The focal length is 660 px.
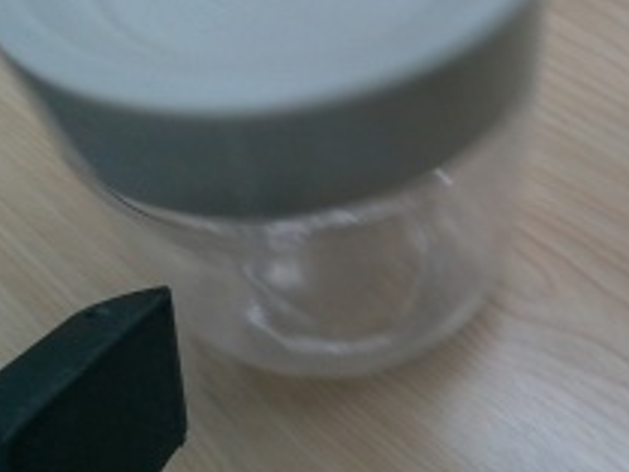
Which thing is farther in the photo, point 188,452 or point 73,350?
point 188,452

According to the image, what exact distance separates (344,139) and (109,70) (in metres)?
0.03

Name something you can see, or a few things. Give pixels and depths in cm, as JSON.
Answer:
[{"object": "jar", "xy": [305, 142], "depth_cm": 7.6}]

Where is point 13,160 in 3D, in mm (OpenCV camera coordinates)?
(-82, -20, 199)

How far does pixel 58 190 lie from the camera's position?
0.19 m

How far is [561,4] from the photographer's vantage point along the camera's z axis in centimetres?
20.7

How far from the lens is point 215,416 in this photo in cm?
14.4

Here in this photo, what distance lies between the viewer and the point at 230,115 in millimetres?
73

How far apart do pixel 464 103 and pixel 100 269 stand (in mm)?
118

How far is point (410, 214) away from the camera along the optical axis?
165 mm

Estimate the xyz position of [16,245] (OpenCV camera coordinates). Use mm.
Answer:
(-74, 3, 181)

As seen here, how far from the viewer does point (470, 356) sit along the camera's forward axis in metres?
0.14

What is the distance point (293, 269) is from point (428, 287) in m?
0.03

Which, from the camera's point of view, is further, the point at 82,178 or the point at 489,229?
the point at 82,178

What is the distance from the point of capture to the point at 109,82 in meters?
0.08

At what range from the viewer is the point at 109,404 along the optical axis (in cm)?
7.5

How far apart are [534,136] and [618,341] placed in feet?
0.21

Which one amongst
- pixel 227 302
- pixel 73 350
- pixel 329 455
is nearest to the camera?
pixel 73 350
